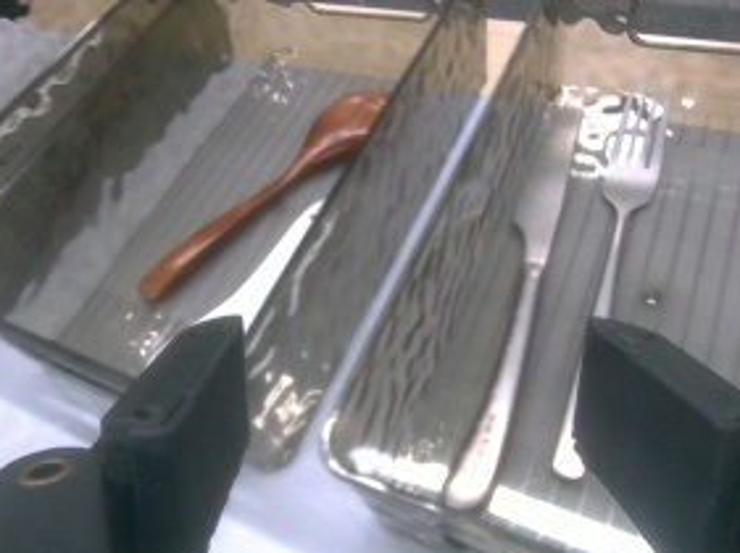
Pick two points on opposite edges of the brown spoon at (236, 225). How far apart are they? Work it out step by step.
Real size: about 17.0 cm
Endpoints: (155, 301), (381, 92)
Apparent size = sqrt((381 - 155)^2 + (301 - 92)^2) = 308 px
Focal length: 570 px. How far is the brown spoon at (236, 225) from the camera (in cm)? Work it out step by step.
Depth = focal length * real size / apparent size = 570 * 17.0 / 308 = 31.5 cm
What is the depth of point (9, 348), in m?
0.301
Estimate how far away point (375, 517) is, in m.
0.220
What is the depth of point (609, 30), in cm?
28.5
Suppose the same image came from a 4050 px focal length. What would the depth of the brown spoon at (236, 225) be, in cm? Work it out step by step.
Depth = focal length * real size / apparent size = 4050 * 17.0 / 308 = 223.5 cm
